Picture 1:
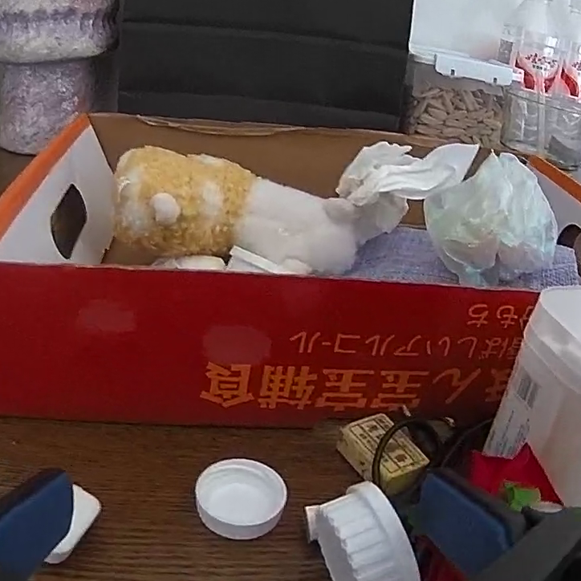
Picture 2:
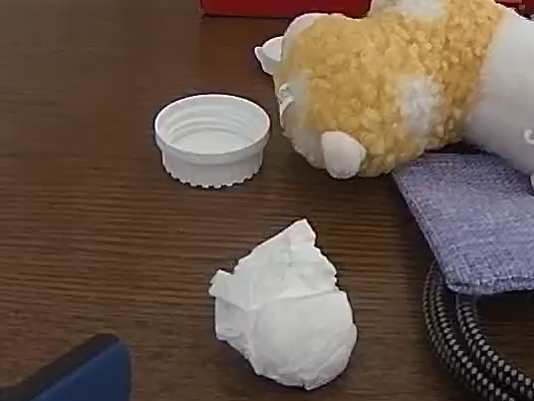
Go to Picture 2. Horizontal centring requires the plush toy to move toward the left.
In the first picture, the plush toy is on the left.
